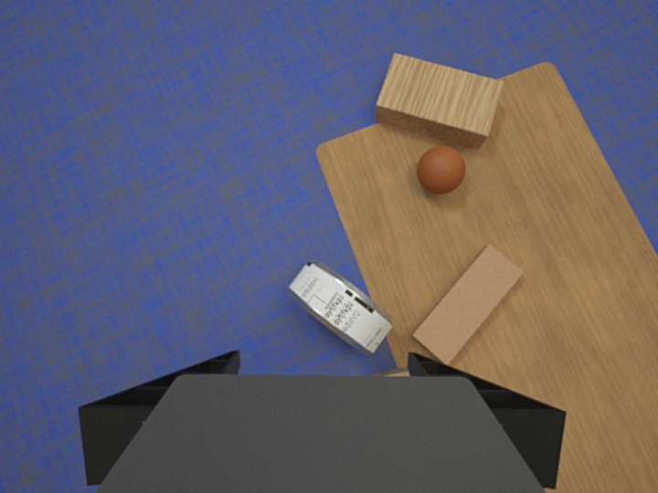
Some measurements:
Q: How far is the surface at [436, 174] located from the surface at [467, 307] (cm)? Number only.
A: 11.7
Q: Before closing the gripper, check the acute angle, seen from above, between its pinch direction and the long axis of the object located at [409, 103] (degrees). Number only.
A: 18
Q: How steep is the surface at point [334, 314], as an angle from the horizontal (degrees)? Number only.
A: 3
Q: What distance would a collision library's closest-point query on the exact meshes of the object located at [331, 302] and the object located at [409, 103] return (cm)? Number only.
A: 15.5
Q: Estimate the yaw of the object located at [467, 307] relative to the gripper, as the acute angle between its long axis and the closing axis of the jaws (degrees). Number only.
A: 49
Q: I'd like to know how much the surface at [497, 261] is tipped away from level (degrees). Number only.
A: 0
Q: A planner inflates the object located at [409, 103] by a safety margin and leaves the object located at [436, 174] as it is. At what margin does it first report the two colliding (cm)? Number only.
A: 1.8
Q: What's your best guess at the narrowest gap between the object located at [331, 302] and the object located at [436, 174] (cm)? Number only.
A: 11.3
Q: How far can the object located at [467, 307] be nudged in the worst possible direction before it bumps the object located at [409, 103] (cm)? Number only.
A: 9.4
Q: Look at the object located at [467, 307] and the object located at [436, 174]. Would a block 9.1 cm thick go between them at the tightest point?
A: no
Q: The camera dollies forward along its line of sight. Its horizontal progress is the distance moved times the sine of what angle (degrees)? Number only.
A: 11
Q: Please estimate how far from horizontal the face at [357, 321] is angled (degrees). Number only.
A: 26
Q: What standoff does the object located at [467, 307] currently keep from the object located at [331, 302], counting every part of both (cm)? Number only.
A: 2.6
